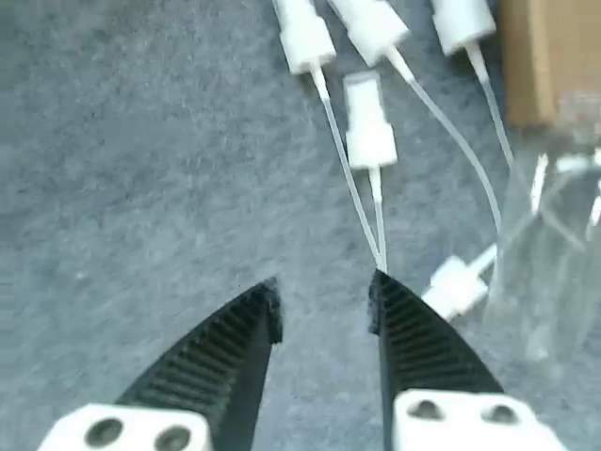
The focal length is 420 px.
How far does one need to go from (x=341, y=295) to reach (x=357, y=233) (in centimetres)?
3.6

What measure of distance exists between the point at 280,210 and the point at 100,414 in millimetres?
160

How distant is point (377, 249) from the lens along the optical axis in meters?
0.223

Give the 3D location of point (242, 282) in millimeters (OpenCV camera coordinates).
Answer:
(-33, 32, 238)

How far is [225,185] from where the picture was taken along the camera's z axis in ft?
0.752

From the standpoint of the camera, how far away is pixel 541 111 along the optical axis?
0.163 metres

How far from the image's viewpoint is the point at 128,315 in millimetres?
253

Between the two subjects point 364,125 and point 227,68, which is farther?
point 227,68

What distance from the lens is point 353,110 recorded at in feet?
0.656

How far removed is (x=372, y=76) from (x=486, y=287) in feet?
0.397

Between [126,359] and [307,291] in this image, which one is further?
[126,359]

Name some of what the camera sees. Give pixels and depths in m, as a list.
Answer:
- spray tops (369, 123): 0.197 m

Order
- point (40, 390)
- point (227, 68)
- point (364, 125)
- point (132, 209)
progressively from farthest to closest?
point (40, 390)
point (132, 209)
point (227, 68)
point (364, 125)

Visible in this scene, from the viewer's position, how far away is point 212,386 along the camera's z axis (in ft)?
0.287

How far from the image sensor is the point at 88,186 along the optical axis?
24.2cm

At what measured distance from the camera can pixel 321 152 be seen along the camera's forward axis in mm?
218

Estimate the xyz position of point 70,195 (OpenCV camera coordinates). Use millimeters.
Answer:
(-132, -17, 244)

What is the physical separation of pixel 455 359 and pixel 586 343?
0.173m
